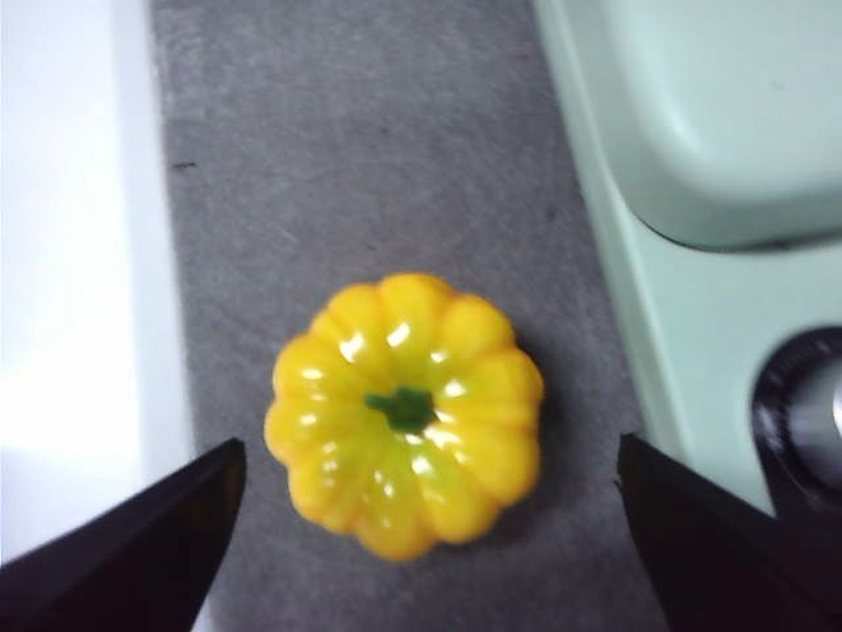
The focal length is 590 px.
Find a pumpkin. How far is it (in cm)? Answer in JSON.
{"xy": [404, 415], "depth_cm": 15.6}
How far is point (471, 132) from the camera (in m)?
0.23
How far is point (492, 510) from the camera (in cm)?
15.9
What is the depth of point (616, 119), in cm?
15.4
